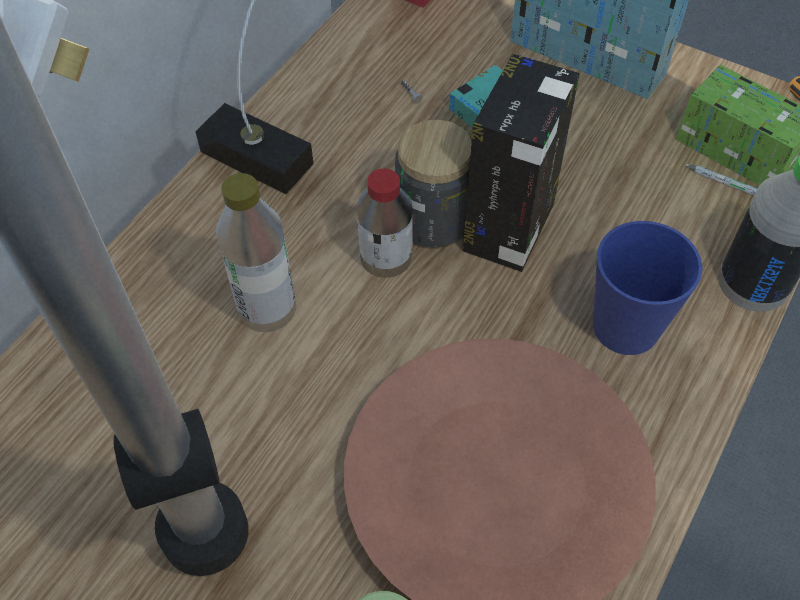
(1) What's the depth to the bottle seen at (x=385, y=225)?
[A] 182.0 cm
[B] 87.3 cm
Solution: [B]
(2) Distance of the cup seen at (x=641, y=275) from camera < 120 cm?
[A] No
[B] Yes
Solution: [B]
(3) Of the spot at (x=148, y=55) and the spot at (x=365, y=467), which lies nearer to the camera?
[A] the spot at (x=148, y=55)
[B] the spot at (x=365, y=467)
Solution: [B]
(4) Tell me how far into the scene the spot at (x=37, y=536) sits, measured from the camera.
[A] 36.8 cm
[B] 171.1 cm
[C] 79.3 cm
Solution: [C]
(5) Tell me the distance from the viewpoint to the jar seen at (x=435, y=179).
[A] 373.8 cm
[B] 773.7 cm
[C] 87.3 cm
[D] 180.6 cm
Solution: [C]
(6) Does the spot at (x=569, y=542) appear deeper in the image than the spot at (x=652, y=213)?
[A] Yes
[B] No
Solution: [B]
